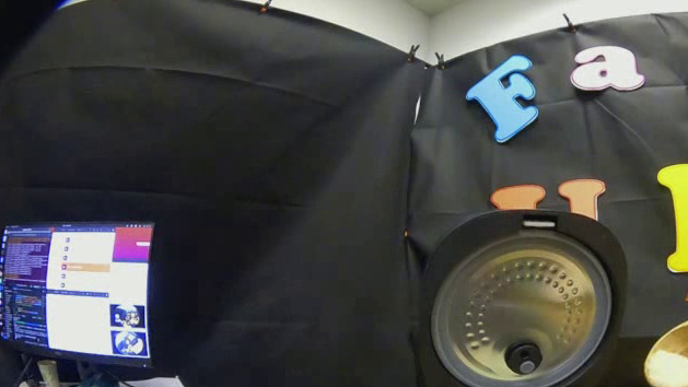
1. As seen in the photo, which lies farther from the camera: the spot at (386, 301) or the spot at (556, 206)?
The spot at (386, 301)
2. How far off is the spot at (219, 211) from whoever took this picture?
31.9 inches
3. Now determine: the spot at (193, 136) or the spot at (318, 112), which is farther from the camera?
The spot at (318, 112)
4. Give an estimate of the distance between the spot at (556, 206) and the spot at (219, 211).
32.4 inches
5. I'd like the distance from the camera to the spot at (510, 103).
36.9 inches
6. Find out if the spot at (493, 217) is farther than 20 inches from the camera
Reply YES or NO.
NO
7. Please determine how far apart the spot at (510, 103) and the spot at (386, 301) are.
29.8 inches
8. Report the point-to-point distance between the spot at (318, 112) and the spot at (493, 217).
31.9 inches
